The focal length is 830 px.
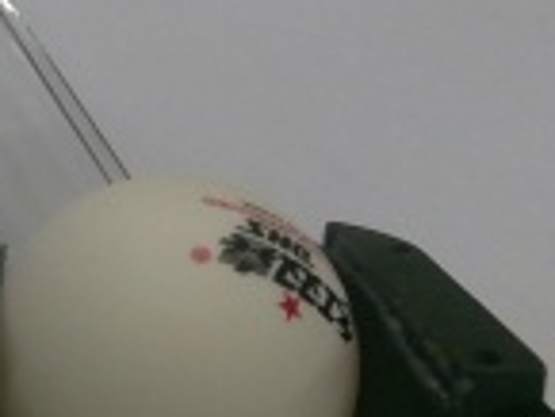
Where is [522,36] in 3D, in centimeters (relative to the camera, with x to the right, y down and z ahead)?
(8.7, -6.3, 33.9)

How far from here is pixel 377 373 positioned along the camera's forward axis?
0.084 meters

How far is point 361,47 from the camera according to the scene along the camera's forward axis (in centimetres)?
30.9

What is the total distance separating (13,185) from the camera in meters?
0.225

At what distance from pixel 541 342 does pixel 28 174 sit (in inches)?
5.79

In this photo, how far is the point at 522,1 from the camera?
35.4 centimetres

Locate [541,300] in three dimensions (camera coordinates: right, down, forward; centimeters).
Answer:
(7.1, 2.6, 25.2)

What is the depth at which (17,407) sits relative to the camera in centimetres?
7.9

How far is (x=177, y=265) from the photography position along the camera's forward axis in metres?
0.067

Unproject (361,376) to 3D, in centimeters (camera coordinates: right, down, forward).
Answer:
(0.8, 1.7, 8.7)

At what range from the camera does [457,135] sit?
29.1cm

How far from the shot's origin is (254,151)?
0.261m

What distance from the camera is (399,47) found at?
31.5 centimetres

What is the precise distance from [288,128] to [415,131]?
4.2 centimetres
